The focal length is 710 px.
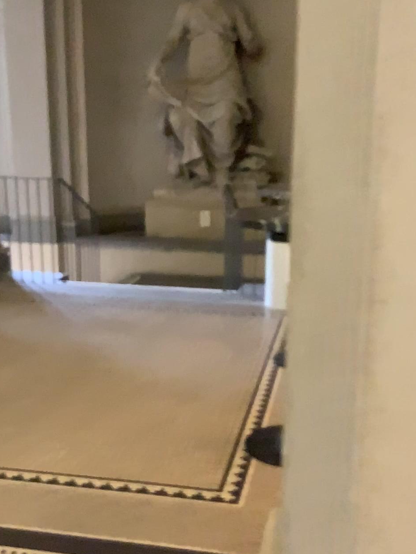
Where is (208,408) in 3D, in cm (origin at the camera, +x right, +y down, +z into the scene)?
(0, 70, 381)

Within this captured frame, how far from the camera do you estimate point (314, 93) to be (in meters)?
1.56

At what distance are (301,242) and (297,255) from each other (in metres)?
0.03

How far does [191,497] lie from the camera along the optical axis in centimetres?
290

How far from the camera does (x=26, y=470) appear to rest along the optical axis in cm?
313

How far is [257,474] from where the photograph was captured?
3036mm

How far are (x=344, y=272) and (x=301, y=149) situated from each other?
294 mm

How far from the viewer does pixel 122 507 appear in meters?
2.83

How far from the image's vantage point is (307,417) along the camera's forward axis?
1703mm

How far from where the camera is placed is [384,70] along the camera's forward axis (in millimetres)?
1358

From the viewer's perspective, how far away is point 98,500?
2.88 m

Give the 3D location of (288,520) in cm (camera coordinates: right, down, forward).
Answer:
(20, 61, 177)

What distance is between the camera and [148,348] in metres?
4.81

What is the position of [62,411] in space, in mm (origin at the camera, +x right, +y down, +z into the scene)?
(-772, 714, 3784)

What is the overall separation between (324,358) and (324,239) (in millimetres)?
283
